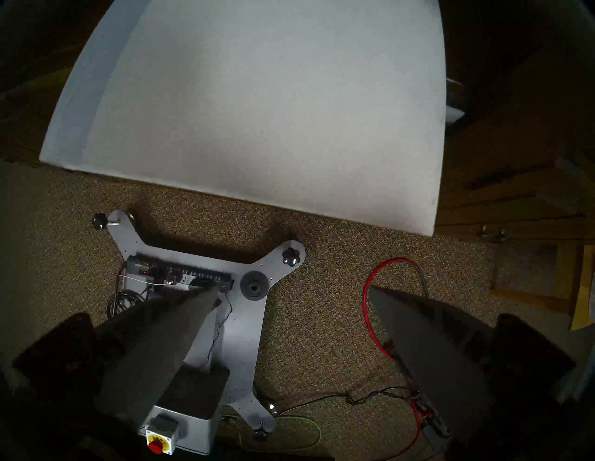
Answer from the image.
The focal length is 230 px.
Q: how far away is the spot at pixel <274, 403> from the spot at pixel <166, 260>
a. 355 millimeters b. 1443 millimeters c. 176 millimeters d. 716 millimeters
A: d.
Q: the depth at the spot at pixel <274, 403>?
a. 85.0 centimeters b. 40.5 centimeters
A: a.
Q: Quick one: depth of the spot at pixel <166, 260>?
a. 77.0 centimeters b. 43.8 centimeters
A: a.
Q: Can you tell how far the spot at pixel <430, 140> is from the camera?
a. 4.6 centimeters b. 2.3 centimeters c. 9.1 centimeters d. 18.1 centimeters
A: c.
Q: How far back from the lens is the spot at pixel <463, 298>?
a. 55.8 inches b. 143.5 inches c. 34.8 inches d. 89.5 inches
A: c.
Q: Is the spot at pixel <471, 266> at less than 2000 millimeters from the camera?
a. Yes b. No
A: a.
